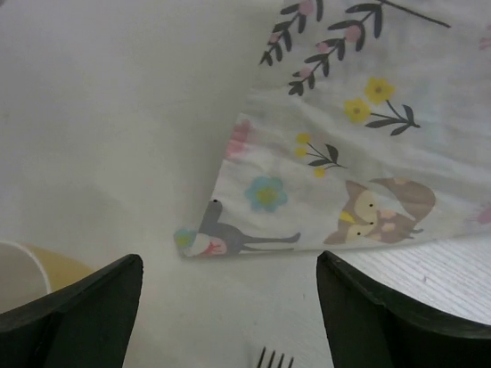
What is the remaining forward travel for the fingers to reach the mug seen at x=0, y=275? 1.0 inches
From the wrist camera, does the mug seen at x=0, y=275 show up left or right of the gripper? left
